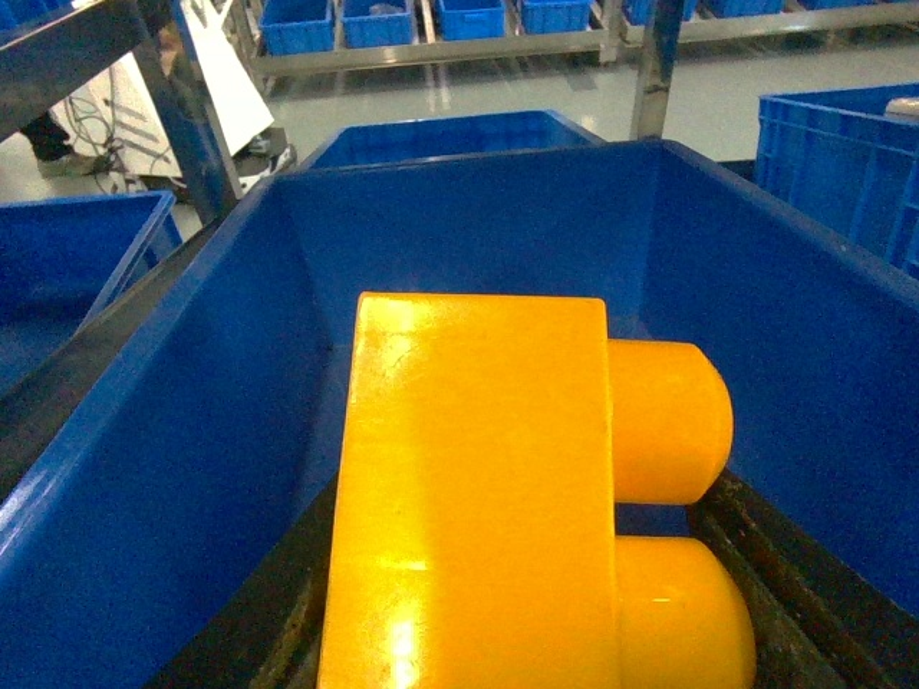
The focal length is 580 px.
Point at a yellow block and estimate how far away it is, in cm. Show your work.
Pixel: (474, 574)
Edges: (338, 491), (612, 491)
Size in pixels = 612 − 338 = 274 px
Actual size ≈ 3.3 cm
Depth = focal length × actual size / size in pixels = 580 × 3.3 / 274 = 7.0 cm
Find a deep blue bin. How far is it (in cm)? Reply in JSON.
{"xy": [138, 538], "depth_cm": 22.3}
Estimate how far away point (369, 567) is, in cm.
6.7
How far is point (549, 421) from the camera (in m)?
0.073
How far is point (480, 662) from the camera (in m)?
0.062
